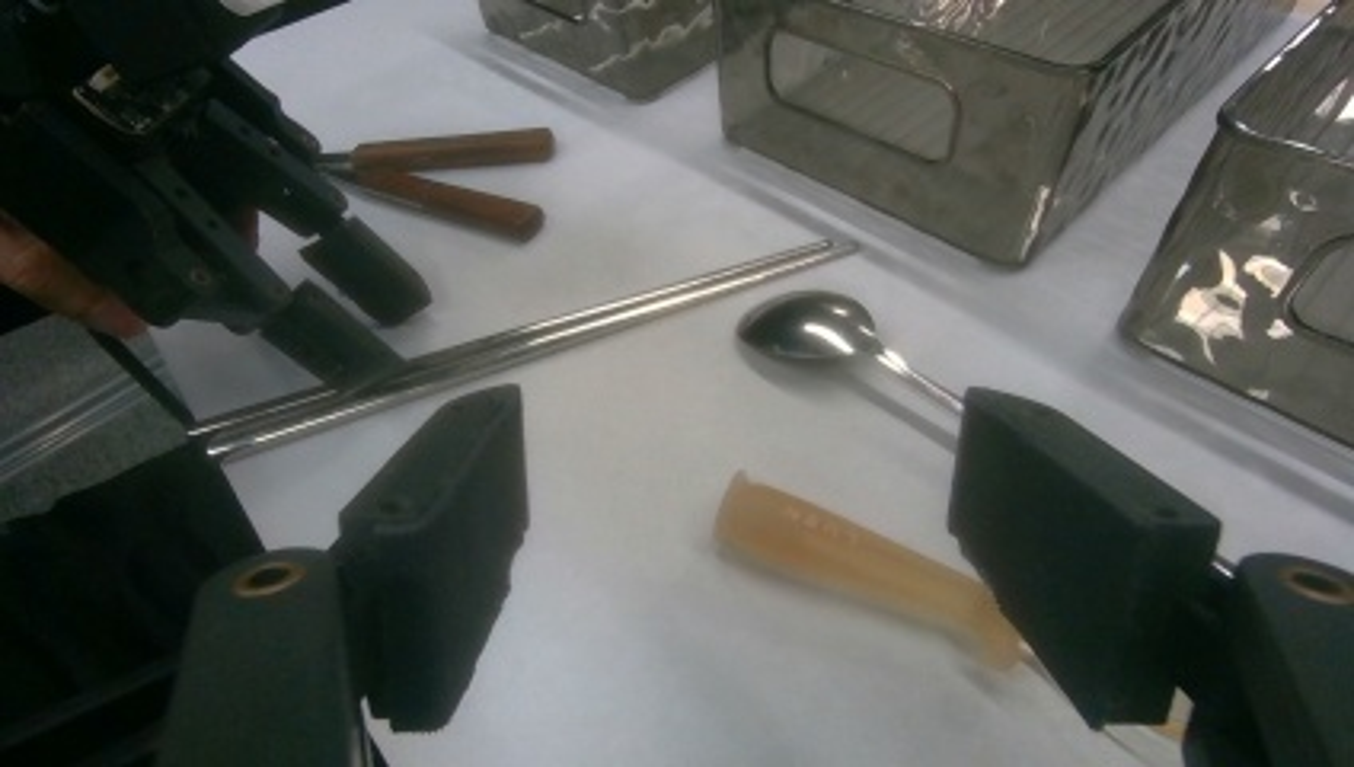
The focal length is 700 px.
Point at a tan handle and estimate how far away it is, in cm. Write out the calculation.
Position in the image: (783, 532)
Opposite edges: (862, 599), (888, 540)
Size in the image = √((888 − 862)² + (599 − 540)²) = 64 px
Physical size ≈ 1.6 cm
Distance from the camera = focal length × physical size ÷ size in the image = 700 × 1.6 ÷ 64 = 17.5 cm
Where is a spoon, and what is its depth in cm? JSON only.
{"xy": [809, 327], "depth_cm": 23.3}
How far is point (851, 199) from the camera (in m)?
0.285
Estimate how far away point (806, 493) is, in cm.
20.3
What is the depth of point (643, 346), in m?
0.247
